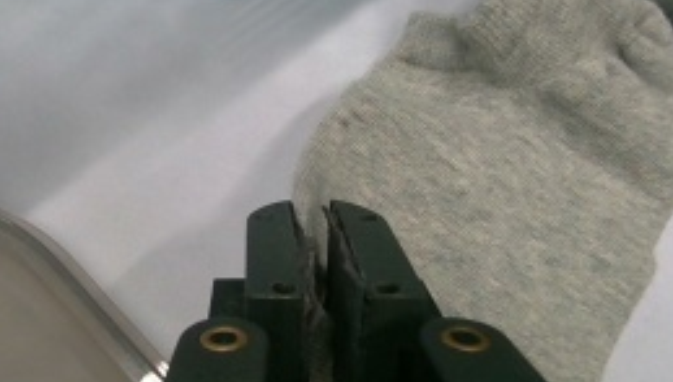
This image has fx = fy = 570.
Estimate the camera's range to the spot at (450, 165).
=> It's 0.124 m away.
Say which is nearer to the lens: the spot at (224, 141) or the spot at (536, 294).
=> Closer: the spot at (536, 294)
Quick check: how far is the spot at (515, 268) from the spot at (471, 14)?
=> roughly 0.058 m
